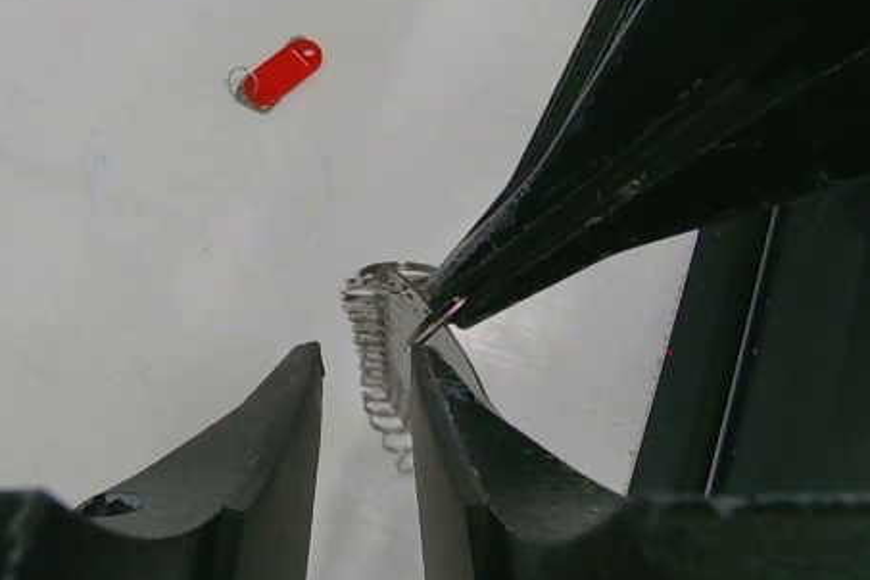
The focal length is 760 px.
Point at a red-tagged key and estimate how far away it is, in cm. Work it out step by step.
Position in the image: (300, 56)
Edges: (244, 103), (316, 42)
Size in the image = sqrt((316 - 244)^2 + (103 - 42)^2) = 94 px
Actual size: about 5.2 cm
Depth = focal length * actual size / size in the image = 760 * 5.2 / 94 = 42.0 cm
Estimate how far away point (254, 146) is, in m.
0.40
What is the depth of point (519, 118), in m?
0.40
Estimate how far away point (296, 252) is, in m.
0.38
